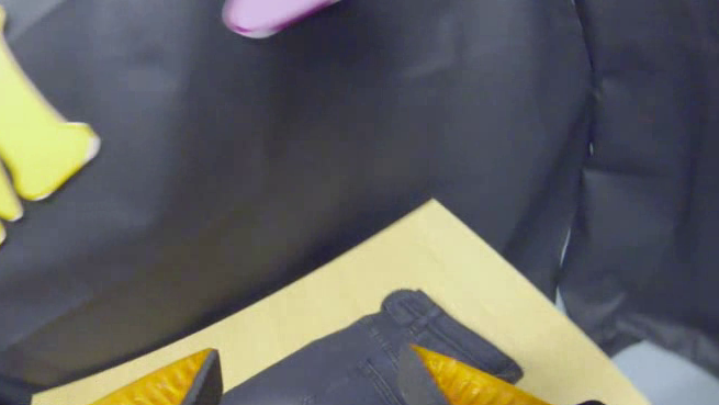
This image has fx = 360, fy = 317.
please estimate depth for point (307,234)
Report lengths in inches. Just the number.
21.0
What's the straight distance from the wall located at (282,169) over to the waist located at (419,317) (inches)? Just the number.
10.9
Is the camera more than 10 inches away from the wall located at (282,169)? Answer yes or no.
Yes.
